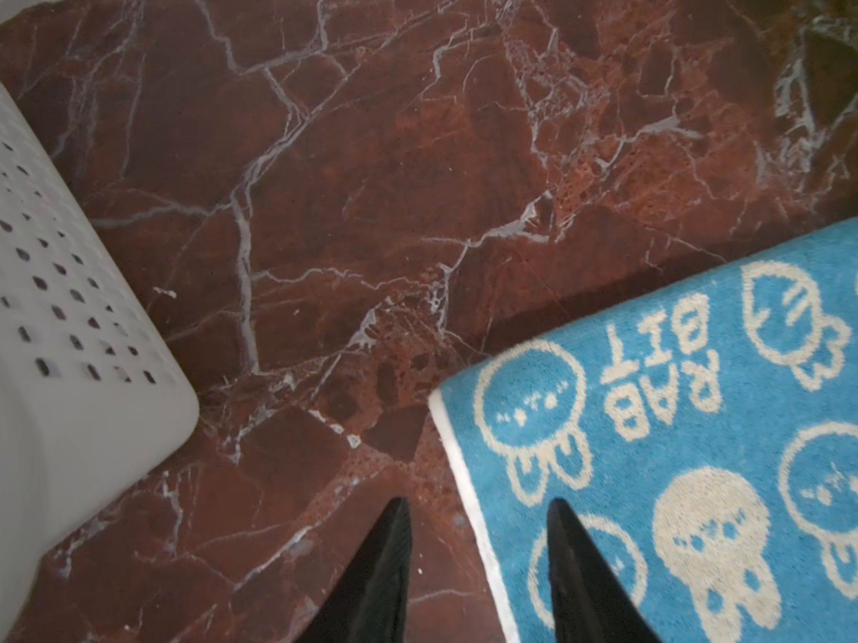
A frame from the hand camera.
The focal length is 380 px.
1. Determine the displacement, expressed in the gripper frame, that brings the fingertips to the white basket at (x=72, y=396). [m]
0.111 meters left, then 0.021 meters up, then 0.022 meters forward.
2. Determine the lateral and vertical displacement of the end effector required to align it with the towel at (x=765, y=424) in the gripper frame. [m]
0.130 meters right, then 0.032 meters down.
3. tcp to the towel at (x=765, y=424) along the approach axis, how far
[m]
Around 0.066 meters.
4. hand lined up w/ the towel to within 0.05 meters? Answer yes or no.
No.
